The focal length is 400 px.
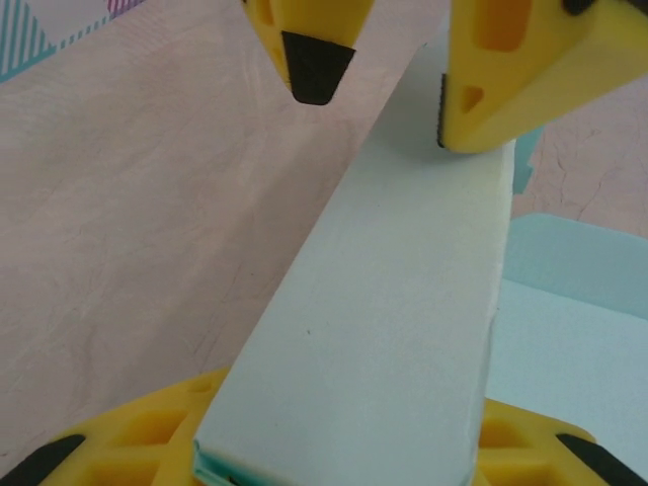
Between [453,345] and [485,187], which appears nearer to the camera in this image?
[453,345]

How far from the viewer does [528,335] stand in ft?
0.614

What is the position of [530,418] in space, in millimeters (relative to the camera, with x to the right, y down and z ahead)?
(35, 29, 65)

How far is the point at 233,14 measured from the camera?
0.431 m

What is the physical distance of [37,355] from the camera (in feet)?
0.620

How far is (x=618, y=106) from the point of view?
30.2 cm

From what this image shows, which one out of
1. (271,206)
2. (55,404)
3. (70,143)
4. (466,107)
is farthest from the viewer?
(70,143)

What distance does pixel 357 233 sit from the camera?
0.260 feet

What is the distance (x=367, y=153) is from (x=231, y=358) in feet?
0.418

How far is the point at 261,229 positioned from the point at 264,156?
6.7 centimetres

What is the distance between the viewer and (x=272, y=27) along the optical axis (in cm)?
12.1

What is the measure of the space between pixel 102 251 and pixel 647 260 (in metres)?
0.276

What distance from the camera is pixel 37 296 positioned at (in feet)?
0.689

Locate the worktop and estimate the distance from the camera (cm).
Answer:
[122,203], 25.2 cm

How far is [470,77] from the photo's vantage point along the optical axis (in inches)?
2.88

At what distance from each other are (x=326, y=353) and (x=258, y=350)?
11 mm

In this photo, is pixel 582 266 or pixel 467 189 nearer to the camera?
pixel 467 189

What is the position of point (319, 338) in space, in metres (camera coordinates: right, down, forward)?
(0.000, 0.015, 0.064)
